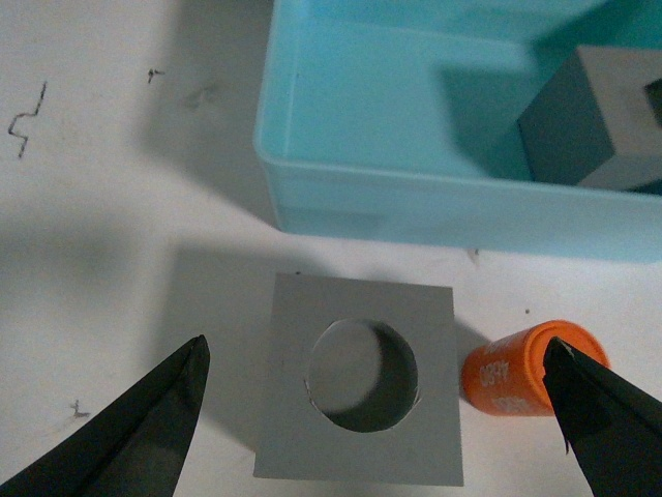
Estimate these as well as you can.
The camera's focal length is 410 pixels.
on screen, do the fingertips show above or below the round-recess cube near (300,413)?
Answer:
Above.
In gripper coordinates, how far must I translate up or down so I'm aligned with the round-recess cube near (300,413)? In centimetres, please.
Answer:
Down 7.7 centimetres.
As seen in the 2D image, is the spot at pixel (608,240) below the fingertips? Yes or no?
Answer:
No.
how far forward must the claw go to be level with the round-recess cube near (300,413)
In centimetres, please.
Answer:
4.1 centimetres.
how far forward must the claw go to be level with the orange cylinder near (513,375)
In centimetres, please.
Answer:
6.9 centimetres.
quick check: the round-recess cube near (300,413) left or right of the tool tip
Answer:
Left.
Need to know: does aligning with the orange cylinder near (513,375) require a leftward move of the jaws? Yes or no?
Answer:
No.
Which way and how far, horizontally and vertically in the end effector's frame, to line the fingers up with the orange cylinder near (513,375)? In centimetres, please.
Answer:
Right 8.2 centimetres and down 8.4 centimetres.
